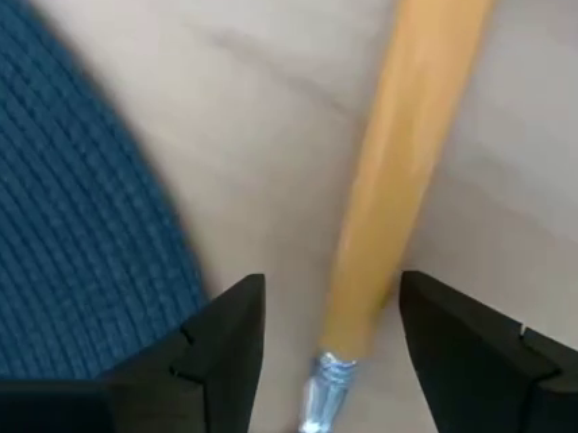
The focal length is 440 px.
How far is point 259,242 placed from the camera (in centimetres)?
10.6

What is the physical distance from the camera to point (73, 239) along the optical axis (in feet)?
0.359

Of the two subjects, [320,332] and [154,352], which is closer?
[154,352]

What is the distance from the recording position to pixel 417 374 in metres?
0.094

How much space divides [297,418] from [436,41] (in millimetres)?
97

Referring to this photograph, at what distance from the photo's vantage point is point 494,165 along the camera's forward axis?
9.4 cm

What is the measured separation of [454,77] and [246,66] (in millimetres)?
44

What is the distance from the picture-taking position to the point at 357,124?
0.096 meters

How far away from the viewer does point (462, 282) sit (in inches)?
3.99

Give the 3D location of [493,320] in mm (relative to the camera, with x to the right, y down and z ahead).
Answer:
(36, 18, 76)

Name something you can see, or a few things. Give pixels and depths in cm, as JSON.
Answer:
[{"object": "orange-handled metal spoon", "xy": [396, 171], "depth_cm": 9.2}]

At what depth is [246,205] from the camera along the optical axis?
0.342ft

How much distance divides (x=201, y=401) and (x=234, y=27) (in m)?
0.076

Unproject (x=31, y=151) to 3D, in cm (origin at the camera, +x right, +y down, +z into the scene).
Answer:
(-6.2, -1.6, 10.5)

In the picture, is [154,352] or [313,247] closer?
[154,352]

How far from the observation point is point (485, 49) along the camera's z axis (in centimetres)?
8.9

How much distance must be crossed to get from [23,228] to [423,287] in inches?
3.91
